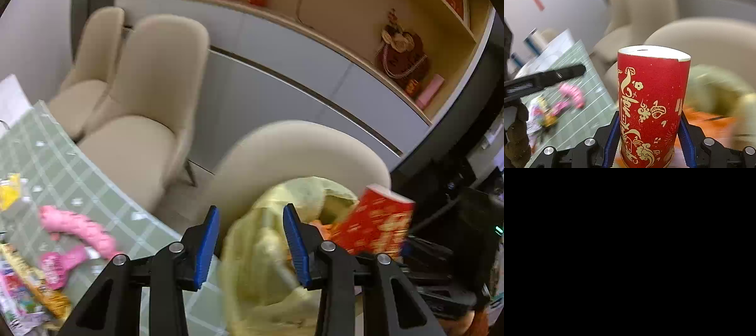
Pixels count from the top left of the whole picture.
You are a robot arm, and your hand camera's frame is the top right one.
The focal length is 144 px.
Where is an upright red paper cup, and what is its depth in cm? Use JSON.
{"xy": [651, 106], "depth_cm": 8.1}
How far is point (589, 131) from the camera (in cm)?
29.5
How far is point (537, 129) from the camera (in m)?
0.32
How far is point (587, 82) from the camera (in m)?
0.42
